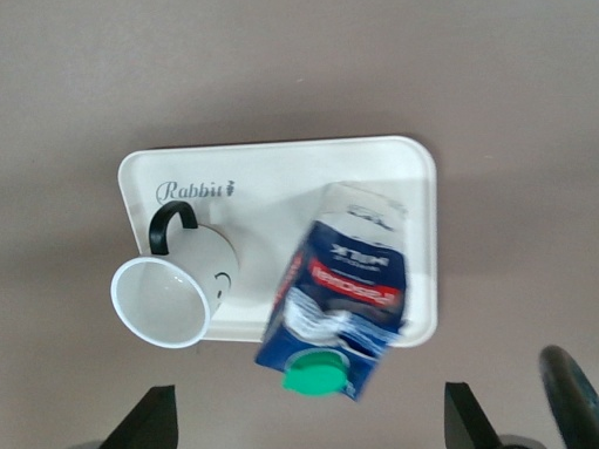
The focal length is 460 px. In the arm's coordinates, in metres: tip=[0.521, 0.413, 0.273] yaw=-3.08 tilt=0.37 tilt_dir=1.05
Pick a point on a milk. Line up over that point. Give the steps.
Milk: pixel (338, 294)
Spot straight below the gripper: (386, 171)
Error right in the picture ~ -0.008 m
Error up in the picture ~ -0.015 m
Picture right, in the arm's axes = (cos(yaw), sin(yaw)) = (cos(-3.08), sin(-3.08)) = (-0.998, -0.062)
Picture up, in the arm's axes = (-sin(yaw), cos(yaw)) = (0.062, -0.998)
Move = error right * picture right + error up * picture up = -0.008 * (-0.998, -0.062) + (-0.015) * (0.062, -0.998) = (0.007, 0.015) m
Target = tip + move = (0.521, 0.413) + (0.007, 0.015) = (0.528, 0.428) m
Distance to move = sqrt(0.007**2 + 0.015**2) = 0.017 m
Lined up already (within 0.02 m)? 0.017 < 0.02, so yes
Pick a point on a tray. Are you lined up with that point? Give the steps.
Tray: pixel (269, 172)
Spot straight below the gripper: (386, 171)
Error right in the picture ~ -0.110 m
Error up in the picture ~ -0.006 m
Picture right, in the arm's axes = (cos(yaw), sin(yaw)) = (cos(-3.08), sin(-3.08)) = (-0.998, -0.062)
Picture up, in the arm's axes = (-sin(yaw), cos(yaw)) = (0.062, -0.998)
Move = error right * picture right + error up * picture up = -0.110 * (-0.998, -0.062) + (-0.006) * (0.062, -0.998) = (0.109, 0.013) m
Target = tip + move = (0.521, 0.413) + (0.109, 0.013) = (0.630, 0.426) m
Distance to move = sqrt(0.109**2 + 0.013**2) = 0.110 m
Lined up (within 0.02 m)? 0.110 >= 0.02, so no
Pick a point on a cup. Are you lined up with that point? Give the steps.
Cup: pixel (172, 294)
Spot straight below the gripper: (386, 171)
Error right in the picture ~ -0.202 m
Error up in the picture ~ -0.121 m
Picture right, in the arm's axes = (cos(yaw), sin(yaw)) = (cos(-3.08), sin(-3.08)) = (-0.998, -0.062)
Picture up, in the arm's axes = (-sin(yaw), cos(yaw)) = (0.062, -0.998)
Move = error right * picture right + error up * picture up = -0.202 * (-0.998, -0.062) + (-0.121) * (0.062, -0.998) = (0.194, 0.133) m
Target = tip + move = (0.521, 0.413) + (0.194, 0.133) = (0.715, 0.546) m
Distance to move = sqrt(0.194**2 + 0.133**2) = 0.235 m
Lined up (within 0.02 m)? 0.235 >= 0.02, so no
